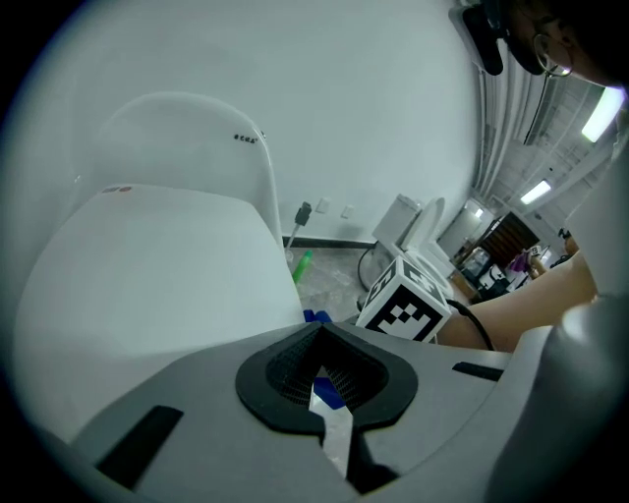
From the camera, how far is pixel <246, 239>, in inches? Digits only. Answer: 9.0
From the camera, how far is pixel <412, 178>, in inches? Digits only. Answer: 46.5
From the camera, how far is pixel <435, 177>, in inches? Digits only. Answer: 54.4
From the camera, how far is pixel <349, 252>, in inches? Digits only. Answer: 55.4
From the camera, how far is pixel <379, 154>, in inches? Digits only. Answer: 33.6
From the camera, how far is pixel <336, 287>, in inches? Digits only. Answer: 37.8
